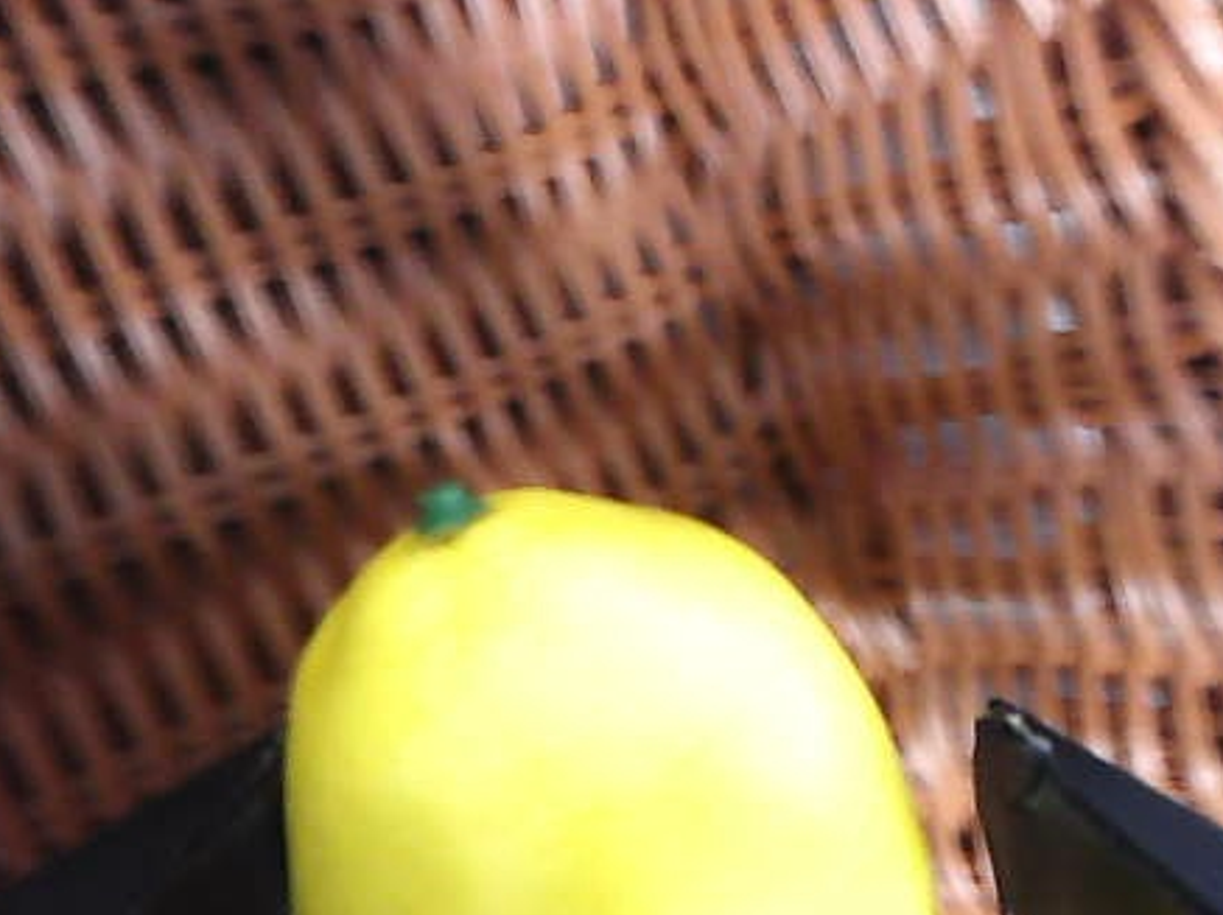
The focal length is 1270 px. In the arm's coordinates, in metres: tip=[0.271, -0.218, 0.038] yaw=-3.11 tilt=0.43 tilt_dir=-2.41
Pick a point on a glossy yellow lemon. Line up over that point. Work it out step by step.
Glossy yellow lemon: at (608, 854)
Going straight down, the gripper lands at: (655, 748)
Error right in the picture ≈ -0.014 m
Error up in the picture ≈ 0.001 m
Picture right, in the arm's axes = (cos(yaw), sin(yaw)) = (cos(-3.11), sin(-3.11)) = (-1.000, -0.032)
Picture up, in the arm's axes = (-sin(yaw), cos(yaw)) = (0.032, -1.000)
Move = error right × picture right + error up × picture up = -0.014 × (-1.000, -0.032) + 0.001 × (0.032, -1.000) = (0.014, -0.001) m
Target = tip + move = (0.271, -0.218) + (0.014, -0.001) = (0.285, -0.219) m
Length of the move = √(0.014² + (-0.001)²) = 0.014 m
Lined up before the move (within 0.02 m)? 0.014 < 0.02, so yes
